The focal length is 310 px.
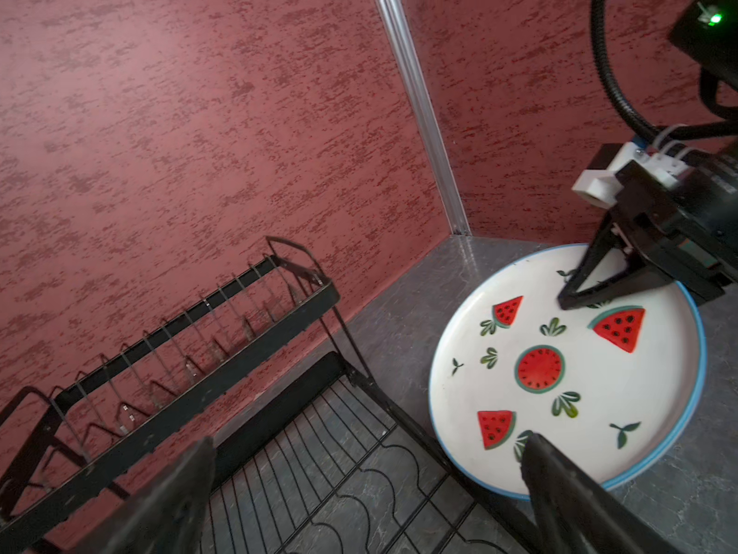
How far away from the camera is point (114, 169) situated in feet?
1.52

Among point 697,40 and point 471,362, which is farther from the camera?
point 471,362

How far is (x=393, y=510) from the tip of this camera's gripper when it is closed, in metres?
0.28

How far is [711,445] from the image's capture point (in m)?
0.27

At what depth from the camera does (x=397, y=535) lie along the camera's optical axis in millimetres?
295

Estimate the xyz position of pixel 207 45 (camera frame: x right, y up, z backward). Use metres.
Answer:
(-0.263, 0.350, -0.501)

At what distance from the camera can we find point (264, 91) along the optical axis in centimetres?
55.7

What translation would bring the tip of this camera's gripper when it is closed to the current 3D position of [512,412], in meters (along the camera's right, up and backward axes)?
(0.114, -0.049, -0.152)

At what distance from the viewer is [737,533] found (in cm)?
22.6

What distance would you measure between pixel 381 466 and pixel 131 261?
18.65 inches

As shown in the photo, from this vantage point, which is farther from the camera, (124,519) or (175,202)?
(175,202)

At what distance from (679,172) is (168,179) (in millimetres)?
617

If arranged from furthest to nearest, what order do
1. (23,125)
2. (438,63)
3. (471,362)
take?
(438,63) > (23,125) > (471,362)

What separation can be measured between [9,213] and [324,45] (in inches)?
21.90

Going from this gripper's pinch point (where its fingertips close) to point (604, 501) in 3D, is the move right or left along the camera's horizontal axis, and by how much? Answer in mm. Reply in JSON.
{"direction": "right", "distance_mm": 51}

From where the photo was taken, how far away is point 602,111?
48.2 centimetres

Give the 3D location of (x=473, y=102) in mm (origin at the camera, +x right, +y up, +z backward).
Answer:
(216, 335, -640)

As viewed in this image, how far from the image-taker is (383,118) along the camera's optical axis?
2.289 ft

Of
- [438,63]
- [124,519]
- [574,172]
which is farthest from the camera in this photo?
[438,63]

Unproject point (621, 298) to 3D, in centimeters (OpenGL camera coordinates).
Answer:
(18.6, -1.5, -23.0)

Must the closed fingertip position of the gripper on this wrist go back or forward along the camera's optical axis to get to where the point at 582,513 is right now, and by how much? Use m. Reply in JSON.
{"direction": "back", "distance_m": 0.025}

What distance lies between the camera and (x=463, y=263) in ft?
2.21

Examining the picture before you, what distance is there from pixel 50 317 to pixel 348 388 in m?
0.45

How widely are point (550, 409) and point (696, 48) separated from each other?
0.23 metres

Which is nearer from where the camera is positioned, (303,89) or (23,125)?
(23,125)

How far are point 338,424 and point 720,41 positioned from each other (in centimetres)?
47.4

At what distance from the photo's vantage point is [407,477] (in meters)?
0.34
